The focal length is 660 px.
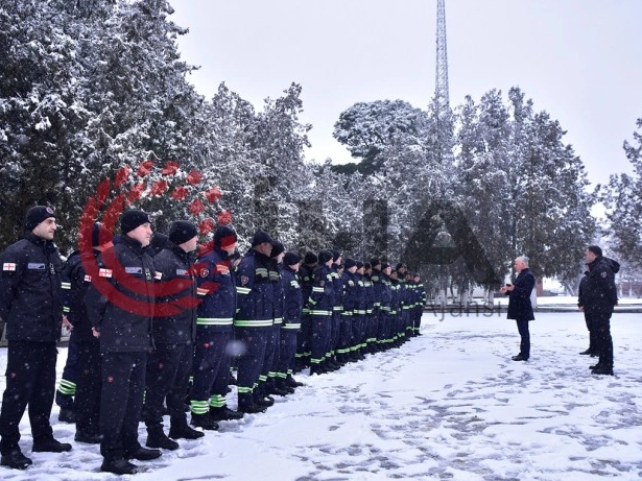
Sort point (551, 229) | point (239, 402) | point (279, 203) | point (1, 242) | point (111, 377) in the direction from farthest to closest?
1. point (551, 229)
2. point (279, 203)
3. point (1, 242)
4. point (239, 402)
5. point (111, 377)

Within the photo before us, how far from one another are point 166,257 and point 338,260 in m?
6.97

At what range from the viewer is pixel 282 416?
8216 millimetres

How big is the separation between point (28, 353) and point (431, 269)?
140 ft

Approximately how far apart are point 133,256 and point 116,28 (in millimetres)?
19157

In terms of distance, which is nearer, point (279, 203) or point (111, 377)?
point (111, 377)

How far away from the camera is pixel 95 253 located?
6872 millimetres

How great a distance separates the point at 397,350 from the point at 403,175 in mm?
32761

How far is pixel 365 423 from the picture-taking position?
7.77m

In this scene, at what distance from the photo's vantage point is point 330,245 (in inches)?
1461

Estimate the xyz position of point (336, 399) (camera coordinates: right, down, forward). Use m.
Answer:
(0.22, 2.28, 9.49)

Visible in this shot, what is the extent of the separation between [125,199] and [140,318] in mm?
15641

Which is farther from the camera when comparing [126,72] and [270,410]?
[126,72]

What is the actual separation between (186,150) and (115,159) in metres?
4.54

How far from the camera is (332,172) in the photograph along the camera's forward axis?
56.1 metres

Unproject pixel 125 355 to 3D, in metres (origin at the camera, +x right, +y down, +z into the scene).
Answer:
(-1.70, 1.00, 5.69)

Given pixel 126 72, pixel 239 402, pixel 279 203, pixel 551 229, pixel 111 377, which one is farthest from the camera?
pixel 551 229

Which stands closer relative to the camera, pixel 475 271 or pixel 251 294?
pixel 251 294

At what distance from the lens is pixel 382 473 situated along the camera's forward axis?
5673 millimetres

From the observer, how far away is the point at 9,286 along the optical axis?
592 cm

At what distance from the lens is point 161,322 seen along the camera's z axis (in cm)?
642

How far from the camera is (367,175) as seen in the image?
62.2 meters

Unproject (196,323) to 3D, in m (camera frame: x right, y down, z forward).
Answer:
(-1.37, 0.92, 7.22)
